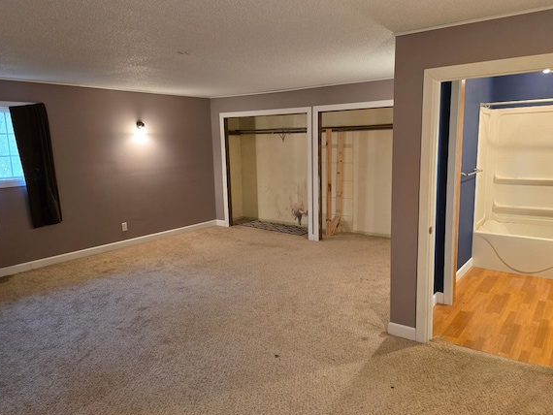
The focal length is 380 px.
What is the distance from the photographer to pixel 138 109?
17.8 ft

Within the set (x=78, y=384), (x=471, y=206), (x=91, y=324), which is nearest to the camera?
(x=78, y=384)

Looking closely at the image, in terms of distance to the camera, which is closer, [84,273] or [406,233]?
[406,233]

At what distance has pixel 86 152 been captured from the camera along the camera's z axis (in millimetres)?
4913

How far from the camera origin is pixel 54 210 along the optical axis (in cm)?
458

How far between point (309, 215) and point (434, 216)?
3031 millimetres

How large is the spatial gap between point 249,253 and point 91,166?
2382 millimetres

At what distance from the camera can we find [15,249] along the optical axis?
442 centimetres

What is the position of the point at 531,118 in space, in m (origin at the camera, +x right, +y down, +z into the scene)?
(3.21, -1.12, 4.68)

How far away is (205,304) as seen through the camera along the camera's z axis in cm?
350

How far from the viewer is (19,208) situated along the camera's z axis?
174 inches

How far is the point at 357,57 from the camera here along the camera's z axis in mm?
3380

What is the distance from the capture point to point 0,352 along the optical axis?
279 cm

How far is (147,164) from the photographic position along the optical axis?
5622 millimetres

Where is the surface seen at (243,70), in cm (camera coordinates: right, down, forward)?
(-34, -141, 384)

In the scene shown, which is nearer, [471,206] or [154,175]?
[471,206]

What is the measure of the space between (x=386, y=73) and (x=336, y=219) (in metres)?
2.46

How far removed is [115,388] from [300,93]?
4.31m

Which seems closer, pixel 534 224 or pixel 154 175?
pixel 534 224

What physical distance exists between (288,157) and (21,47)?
172 inches

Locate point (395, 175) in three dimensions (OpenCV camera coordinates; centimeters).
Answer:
(85, -23, 268)

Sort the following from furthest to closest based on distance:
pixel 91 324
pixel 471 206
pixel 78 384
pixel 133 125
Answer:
pixel 133 125 > pixel 471 206 > pixel 91 324 > pixel 78 384

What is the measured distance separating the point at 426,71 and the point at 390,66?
1.50 meters
